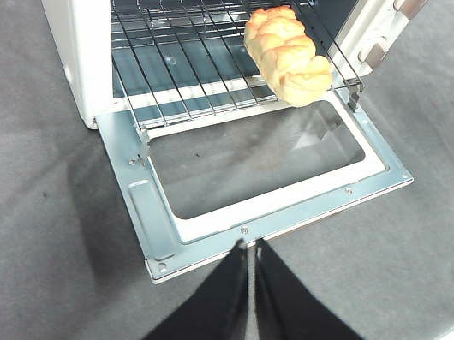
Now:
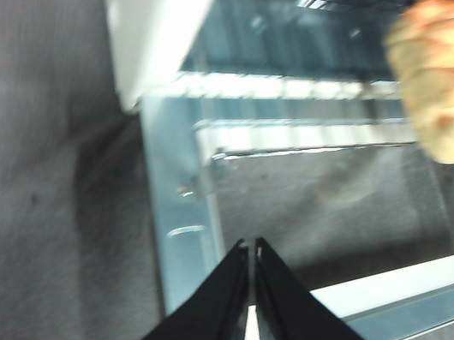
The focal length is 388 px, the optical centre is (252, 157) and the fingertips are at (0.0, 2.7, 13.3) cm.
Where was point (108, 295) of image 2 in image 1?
[103, 241]
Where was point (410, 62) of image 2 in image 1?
[257, 51]
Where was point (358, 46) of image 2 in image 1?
[246, 58]
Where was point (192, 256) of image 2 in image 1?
[147, 198]
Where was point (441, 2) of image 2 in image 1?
[264, 12]
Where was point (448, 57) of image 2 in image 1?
[275, 41]
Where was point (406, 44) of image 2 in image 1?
[252, 42]
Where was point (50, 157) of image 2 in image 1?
[50, 170]
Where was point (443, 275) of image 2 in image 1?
[330, 182]
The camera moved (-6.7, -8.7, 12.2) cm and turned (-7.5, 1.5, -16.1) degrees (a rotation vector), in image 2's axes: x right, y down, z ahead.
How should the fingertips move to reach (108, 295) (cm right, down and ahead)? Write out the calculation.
In image 1: (103, 241)
Lens distortion: small
Without the rotation = (103, 241) rotated by (7.5, -1.5, 16.1) degrees = (83, 145)
Parallax in y = 145 − 295 = -150 px
Pixels from centre = 145 − 157 = -12 px
Depth = (focal length × move down − pixels from centre × move ahead) ÷ parallax = (388 × (-8.7) − (-12) × 12.2) ÷ (-150) = (-3375.6 − (-146.4)) ÷ (-150) = -3229.2 ÷ (-150) = 21.5 cm
Right of the camera = (x − centre x) × depth ÷ focal length = (108 − 252) × 21.5 ÷ 388 = -8.0 cm
Down from the camera = (y − centre y) × depth ÷ focal length = (295 − 157) × 21.5 ÷ 388 = 7.6 cm
From the fingertips = (right, down, depth) − fingertips = (-8.0, 7.6, 21.5) − (0.0, 2.7, 13.3) = (-8.0, 4.9, 8.2) cm
Between the fingers? no
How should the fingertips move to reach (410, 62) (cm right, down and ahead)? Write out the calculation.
In image 1: (257, 51)
Lens distortion: small
Without the rotation = (257, 51) rotated by (7.5, -1.5, 16.1) degrees = (285, -1)
Parallax in x = 285 − 410 = -125 px
Pixels from centre = 285 − 252 = 33 px
Depth = (focal length × move right − pixels from centre × move ahead) ÷ parallax = (388 × (-6.7) − 33 × 12.2) ÷ (-125) = (-2599.6 − 402.6) ÷ (-125) = -3002.2 ÷ (-125) = 24.0 cm
Right of the camera = (x − centre x) × depth ÷ focal length = (410 − 252) × 24.0 ÷ 388 = 9.8 cm
Down from the camera = (y − centre y) × depth ÷ focal length = (62 − 157) × 24.0 ÷ 388 = -5.9 cm
From the fingertips = (right, down, depth) − fingertips = (9.8, -5.9, 24.0) − (0.0, 2.7, 13.3) = (9.8, -8.6, 10.7) cm
Between the fingers? no
